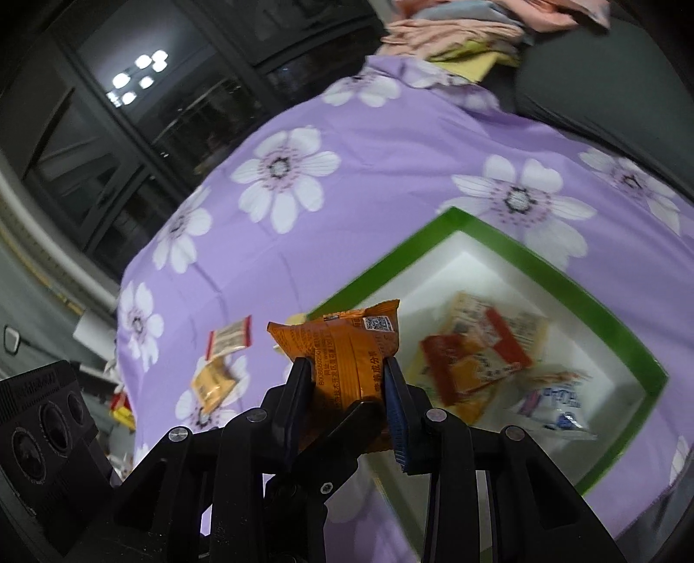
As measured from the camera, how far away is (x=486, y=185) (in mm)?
343

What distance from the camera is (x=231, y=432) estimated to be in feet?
0.22

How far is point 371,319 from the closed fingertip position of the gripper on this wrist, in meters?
0.03

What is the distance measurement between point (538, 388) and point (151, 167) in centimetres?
136.0

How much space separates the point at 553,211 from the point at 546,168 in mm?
102

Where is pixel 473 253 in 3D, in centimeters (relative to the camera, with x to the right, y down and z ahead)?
(15.2, -5.2, 29.0)

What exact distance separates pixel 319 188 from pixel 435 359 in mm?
424

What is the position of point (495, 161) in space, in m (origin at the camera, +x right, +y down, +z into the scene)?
(0.260, -0.235, 0.366)

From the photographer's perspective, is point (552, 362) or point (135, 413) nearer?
point (552, 362)

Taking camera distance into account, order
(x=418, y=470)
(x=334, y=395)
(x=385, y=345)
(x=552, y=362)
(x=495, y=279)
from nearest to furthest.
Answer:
(x=418, y=470) → (x=334, y=395) → (x=385, y=345) → (x=552, y=362) → (x=495, y=279)

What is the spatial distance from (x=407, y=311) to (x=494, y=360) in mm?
130

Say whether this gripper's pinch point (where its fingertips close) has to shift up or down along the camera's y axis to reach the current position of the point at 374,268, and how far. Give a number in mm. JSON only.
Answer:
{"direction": "up", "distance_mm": 65}

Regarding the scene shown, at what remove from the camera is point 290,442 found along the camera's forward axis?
0.07 metres

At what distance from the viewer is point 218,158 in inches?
40.62

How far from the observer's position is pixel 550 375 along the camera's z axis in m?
0.15

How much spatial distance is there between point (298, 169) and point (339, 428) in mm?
533

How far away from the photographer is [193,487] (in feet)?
0.17

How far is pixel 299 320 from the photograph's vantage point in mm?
306

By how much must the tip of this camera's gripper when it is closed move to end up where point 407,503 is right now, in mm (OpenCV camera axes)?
(47, 121, 26)

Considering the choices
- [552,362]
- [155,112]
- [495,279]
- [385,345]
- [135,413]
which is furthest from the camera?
[155,112]

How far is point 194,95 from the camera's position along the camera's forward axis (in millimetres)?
779

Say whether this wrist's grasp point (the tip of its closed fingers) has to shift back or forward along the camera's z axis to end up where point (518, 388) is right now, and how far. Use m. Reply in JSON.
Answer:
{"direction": "forward", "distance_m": 0.041}

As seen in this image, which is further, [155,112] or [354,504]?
[155,112]

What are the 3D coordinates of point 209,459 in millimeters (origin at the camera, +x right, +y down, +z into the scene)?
(-42, 50, 64)

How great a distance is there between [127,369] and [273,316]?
59.6 centimetres

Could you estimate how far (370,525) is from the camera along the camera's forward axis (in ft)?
0.58

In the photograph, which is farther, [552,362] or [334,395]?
[552,362]
